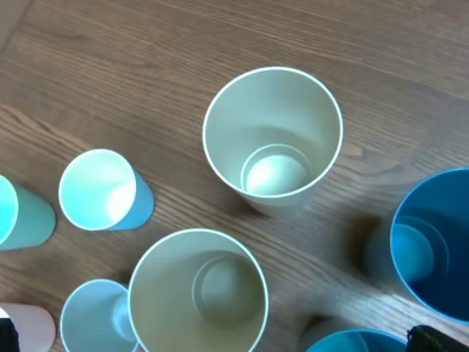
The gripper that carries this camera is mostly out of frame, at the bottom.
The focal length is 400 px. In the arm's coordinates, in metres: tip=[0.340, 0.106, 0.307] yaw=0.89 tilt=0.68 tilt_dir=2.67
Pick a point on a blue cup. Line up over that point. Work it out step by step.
Blue cup: pixel (1, 217)
Where the gripper would land: (266, 297)
Error right in the picture ≈ -0.294 m
Error up in the picture ≈ 0.082 m
Picture right, in the arm's axes = (cos(yaw), sin(yaw)) = (cos(0.89), sin(0.89)) = (0.629, 0.777)
Picture up, in the arm's axes = (-sin(yaw), cos(yaw)) = (-0.777, 0.629)
Move = error right × picture right + error up × picture up = -0.294 × (0.629, 0.777) + 0.082 × (-0.777, 0.629) = (-0.249, -0.177) m
New position = tip + move = (0.340, 0.106) + (-0.249, -0.177) = (0.091, -0.071) m
Length of the move = √((-0.249)² + (-0.177)²) = 0.305 m
Lined up before the move (within 0.02 m)? 0.305 ≥ 0.02, so no
